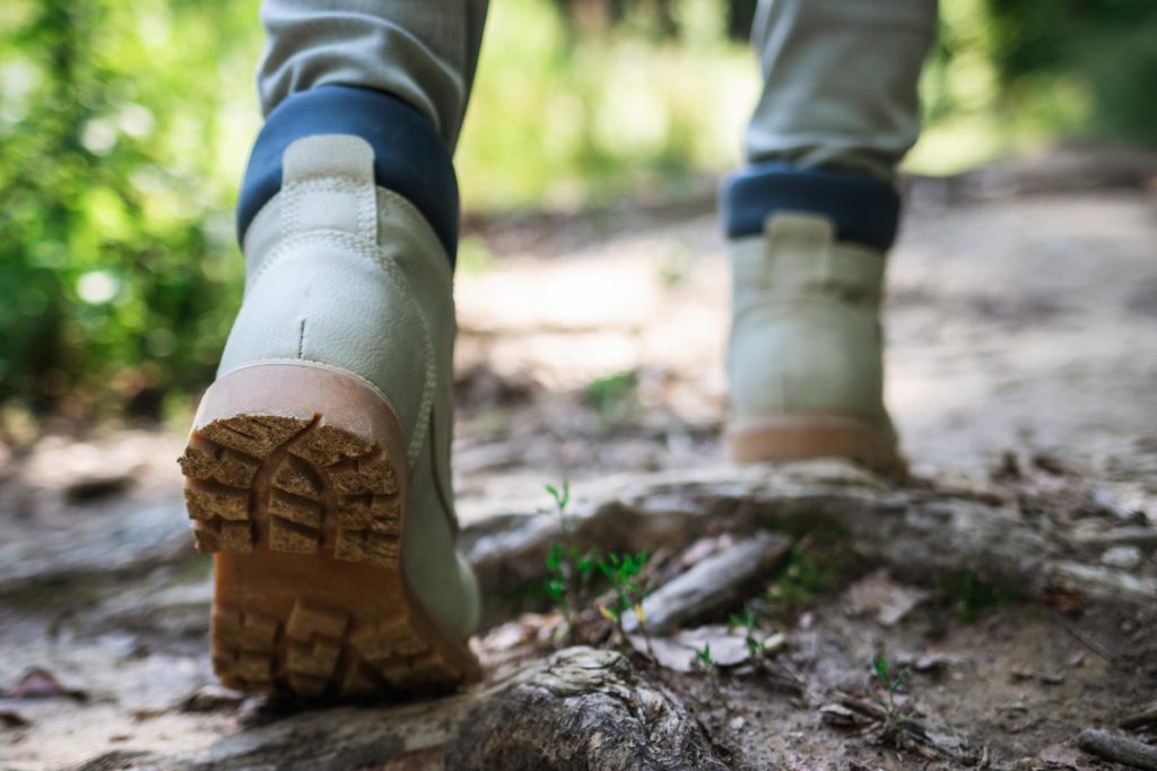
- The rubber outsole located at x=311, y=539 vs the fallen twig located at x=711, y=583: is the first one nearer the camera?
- yes
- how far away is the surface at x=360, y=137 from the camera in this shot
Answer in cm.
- about 61.1 cm
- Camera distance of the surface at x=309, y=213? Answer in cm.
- about 60.6 cm
